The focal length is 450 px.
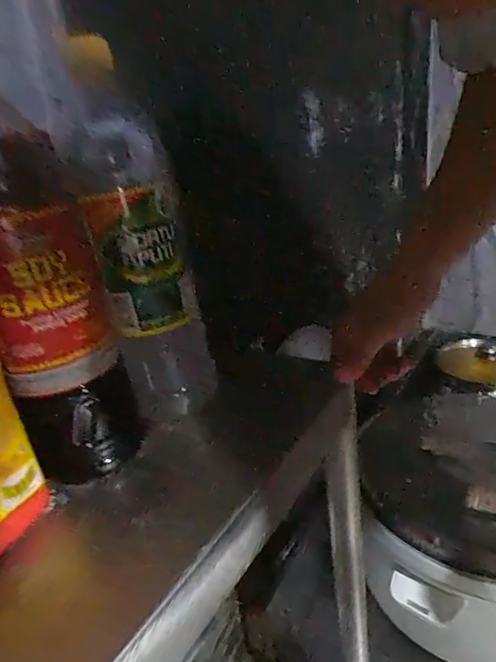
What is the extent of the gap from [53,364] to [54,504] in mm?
93

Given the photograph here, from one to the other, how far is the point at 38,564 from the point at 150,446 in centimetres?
10.4

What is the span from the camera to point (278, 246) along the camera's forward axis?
1.347 ft

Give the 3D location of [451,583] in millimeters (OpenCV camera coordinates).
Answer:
(262, 325, 581)

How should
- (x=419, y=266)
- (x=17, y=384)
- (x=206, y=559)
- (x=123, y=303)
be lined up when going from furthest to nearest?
1. (x=419, y=266)
2. (x=123, y=303)
3. (x=17, y=384)
4. (x=206, y=559)

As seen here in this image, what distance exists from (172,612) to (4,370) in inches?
6.30

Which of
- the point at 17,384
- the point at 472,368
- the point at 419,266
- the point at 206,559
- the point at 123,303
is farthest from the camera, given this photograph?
the point at 472,368

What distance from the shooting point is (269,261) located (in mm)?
409

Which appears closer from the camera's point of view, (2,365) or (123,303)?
(2,365)

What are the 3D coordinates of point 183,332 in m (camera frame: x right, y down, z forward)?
(-0.052, 0.002, 0.367)

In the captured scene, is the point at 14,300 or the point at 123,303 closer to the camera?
the point at 14,300

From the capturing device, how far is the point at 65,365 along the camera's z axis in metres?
0.28

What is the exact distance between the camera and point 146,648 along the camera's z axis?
0.21 meters

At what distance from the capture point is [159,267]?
328 millimetres

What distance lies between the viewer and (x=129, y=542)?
1.107 feet

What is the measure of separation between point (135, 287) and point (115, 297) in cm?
1.9

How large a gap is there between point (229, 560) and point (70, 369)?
14.9cm

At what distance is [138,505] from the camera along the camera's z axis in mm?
343

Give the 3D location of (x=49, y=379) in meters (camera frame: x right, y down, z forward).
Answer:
(-0.122, 0.030, 0.278)

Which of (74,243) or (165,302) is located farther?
(165,302)

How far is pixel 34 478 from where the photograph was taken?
281mm

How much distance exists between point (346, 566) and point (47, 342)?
0.40 meters

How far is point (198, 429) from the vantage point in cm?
38.5
